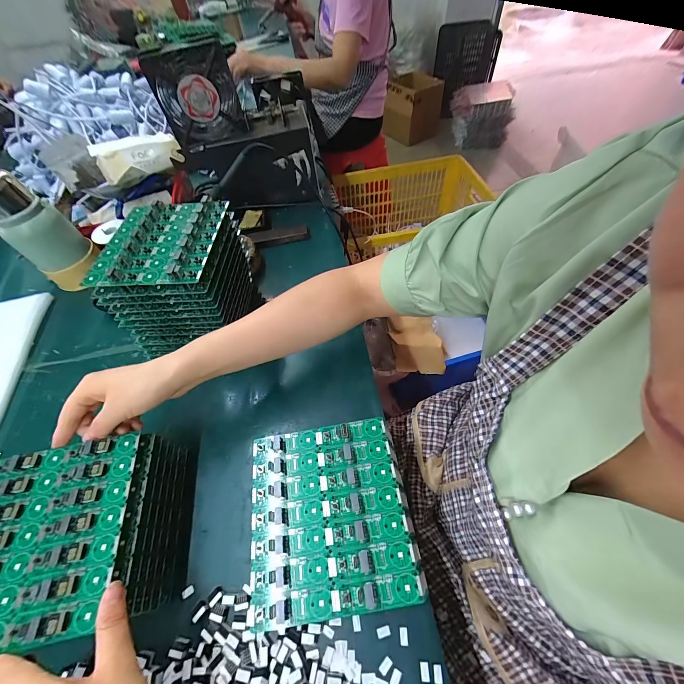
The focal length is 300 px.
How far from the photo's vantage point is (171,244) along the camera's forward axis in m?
0.355

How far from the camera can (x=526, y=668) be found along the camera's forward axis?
1.018 feet

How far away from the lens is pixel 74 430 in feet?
0.984

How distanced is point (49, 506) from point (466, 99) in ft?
8.833

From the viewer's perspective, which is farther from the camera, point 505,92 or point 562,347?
point 505,92

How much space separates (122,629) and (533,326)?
0.367 meters

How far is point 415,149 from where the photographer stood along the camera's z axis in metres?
2.263

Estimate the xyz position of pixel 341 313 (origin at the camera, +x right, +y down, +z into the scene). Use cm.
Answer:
(-0.1, -3.2, 34.3)

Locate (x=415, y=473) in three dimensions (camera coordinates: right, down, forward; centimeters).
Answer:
(10.5, 18.9, 43.2)

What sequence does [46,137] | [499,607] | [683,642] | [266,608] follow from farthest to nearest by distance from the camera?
[46,137] → [499,607] → [266,608] → [683,642]

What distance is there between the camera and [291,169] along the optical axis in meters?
0.558

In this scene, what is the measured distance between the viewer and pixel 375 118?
1248mm

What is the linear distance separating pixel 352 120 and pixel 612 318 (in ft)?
4.140

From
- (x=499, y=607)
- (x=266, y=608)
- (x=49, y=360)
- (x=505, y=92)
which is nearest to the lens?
(x=266, y=608)

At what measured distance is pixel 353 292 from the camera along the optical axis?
0.337 m

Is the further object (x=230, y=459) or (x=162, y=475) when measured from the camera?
(x=230, y=459)

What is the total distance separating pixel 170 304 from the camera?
0.350 meters

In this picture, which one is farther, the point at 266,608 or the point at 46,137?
the point at 46,137

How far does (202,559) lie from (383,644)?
0.188 metres

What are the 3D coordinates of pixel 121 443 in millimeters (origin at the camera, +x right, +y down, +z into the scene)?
(-218, 101, 298)

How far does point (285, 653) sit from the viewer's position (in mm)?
257

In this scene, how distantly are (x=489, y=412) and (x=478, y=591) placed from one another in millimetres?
256

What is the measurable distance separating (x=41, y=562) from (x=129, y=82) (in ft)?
2.836
